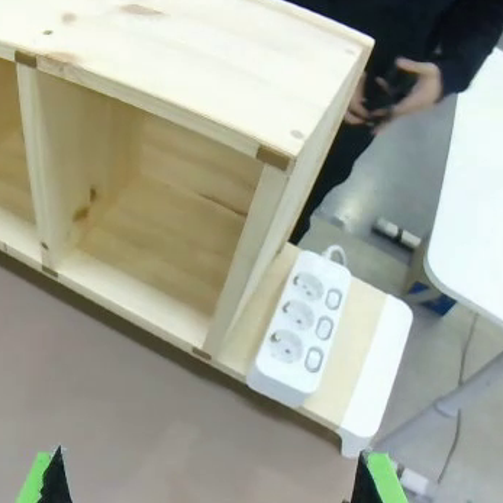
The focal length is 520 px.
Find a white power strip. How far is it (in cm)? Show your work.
Position in the image: (305, 321)
Endpoints: (272, 316), (331, 341)
Size in pixels = sqrt((331 - 272)**2 + (341 - 316)**2) = 64 px
True size ~ 6.8 cm
Distance from the camera = focal length * true size / size in pixels = 520 * 6.8 / 64 = 55.2 cm
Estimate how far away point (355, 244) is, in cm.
203.5
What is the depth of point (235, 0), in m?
0.396
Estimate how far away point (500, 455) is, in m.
1.626
